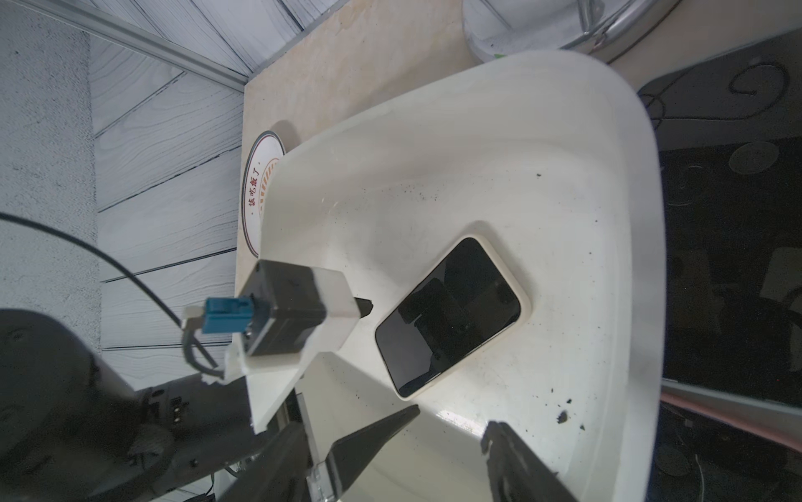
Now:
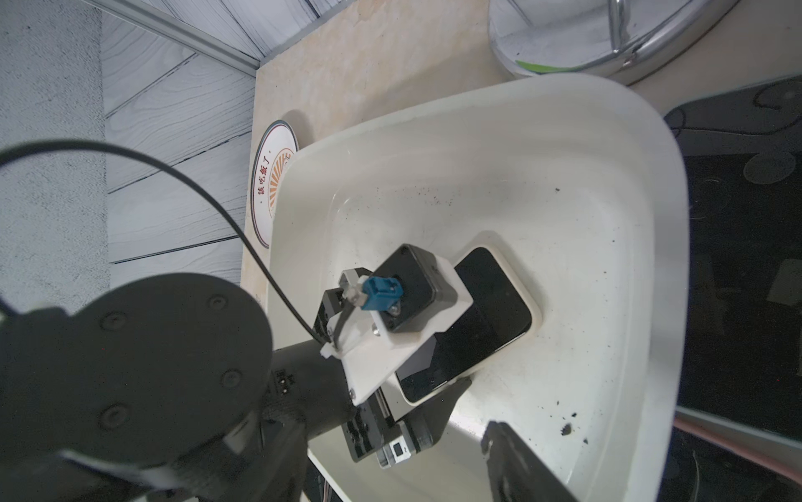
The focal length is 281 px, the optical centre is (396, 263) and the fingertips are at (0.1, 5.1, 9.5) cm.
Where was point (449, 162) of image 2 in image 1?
[432, 156]
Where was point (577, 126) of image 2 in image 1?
[550, 105]
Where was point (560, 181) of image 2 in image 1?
[541, 166]
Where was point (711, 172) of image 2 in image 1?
[696, 160]
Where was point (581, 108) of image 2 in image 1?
[550, 84]
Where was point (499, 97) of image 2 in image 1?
[471, 81]
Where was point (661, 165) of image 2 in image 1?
[630, 132]
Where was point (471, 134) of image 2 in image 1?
[450, 124]
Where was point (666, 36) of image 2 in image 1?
[631, 16]
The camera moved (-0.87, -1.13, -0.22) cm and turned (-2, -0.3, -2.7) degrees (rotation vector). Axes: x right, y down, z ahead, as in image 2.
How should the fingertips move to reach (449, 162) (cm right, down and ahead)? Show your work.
Match in image 1: (432, 156)
Lens distortion: small, but non-square pixels can throw off triangulation
Depth ≈ 23.6 cm
Right of the camera ≈ 4.4 cm
Down from the camera ≈ -7.9 cm
From the fingertips = (right, down, depth) - fingertips = (4.4, -7.9, 23.6) - (0.1, 5.1, 9.5) = (4.3, -13.0, 14.1) cm
Between the fingers? no
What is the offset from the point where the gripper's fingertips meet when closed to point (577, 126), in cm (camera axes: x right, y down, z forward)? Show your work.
Match in image 1: (550, 105)
Lens distortion: small
Without the rotation = (550, 105) rotated by (2, 0.3, 2.7) degrees = (563, 99)
Disparity in y = 99 - 126 = -27 px
Pixels from centre = 99 - 263 = -164 px
Depth = (focal length × move down - pixels from centre × move ahead) / disparity = (281 × (-1.13) - (-164) × (-0.22)) / (-27) = (-317.53 - 36.08) / (-27) = -353.61 / (-27) = 13.1 cm
Right of the camera ≈ 8.4 cm
Down from the camera ≈ -6.0 cm
From the fingertips = (right, down, depth) - fingertips = (8.4, -6.0, 13.1) - (0.1, 5.1, 9.5) = (8.3, -11.1, 3.6) cm
Between the fingers? no
